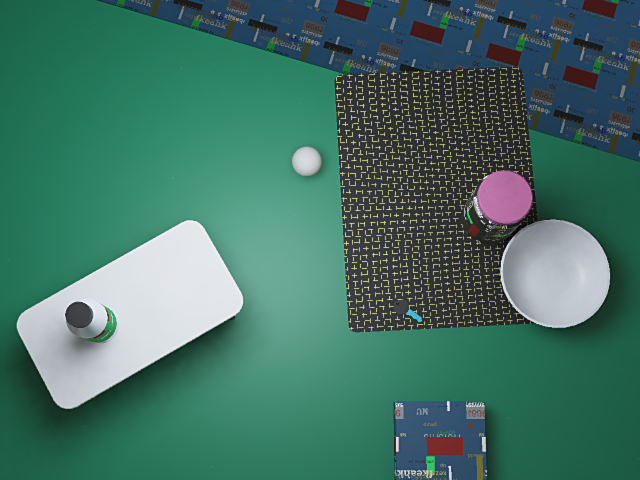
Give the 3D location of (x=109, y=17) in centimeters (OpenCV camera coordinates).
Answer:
(-31.4, -33.2, 137.9)

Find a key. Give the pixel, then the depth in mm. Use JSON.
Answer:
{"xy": [405, 309], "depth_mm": 1290}

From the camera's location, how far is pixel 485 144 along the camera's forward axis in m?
1.343

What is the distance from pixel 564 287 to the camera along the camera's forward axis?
4.256ft

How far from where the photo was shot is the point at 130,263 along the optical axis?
1.208 m

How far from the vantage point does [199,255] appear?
1210mm

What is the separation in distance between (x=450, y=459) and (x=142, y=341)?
0.434 m

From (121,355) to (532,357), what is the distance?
559mm

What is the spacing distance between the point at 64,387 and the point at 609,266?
0.763m

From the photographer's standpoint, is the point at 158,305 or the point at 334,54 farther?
the point at 334,54

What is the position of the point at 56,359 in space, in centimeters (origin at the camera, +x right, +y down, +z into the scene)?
(-33.7, 15.3, 118.2)

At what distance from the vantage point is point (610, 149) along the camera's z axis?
2.071 meters

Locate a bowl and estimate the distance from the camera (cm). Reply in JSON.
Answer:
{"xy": [555, 273], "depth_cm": 130.1}

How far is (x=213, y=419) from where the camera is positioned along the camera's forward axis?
126.3 cm

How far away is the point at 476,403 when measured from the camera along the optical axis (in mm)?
1239

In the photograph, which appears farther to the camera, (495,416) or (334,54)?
(334,54)

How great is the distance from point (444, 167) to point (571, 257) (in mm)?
220

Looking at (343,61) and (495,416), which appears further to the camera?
(343,61)

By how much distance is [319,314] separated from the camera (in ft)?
4.242
